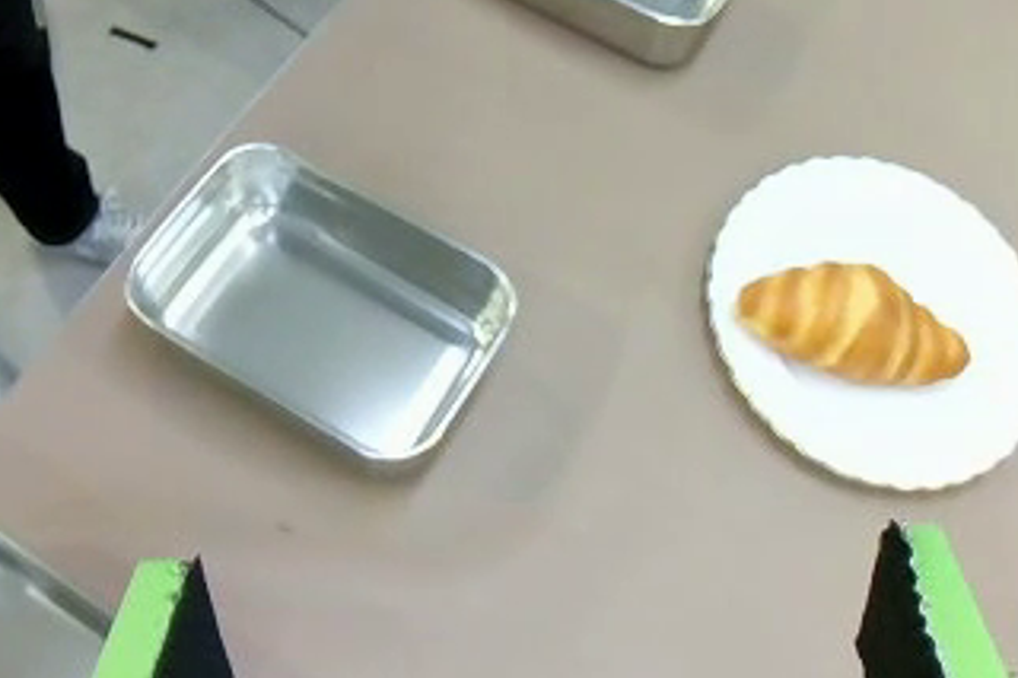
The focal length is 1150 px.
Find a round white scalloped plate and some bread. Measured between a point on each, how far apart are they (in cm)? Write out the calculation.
Round white scalloped plate: pixel (889, 218), depth ≈ 69.9 cm
Bread: pixel (841, 316), depth ≈ 62.5 cm
Offset across the image ≈ 8.3 cm
Depth offset = 69.9 - 62.5 = 7.4 cm
Distance = √(offset across the image² + depth offset²) = √(8.3² + 7.4²) = 11.1 cm
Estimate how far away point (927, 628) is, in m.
0.116
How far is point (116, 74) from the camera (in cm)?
180.7
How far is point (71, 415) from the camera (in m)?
0.595
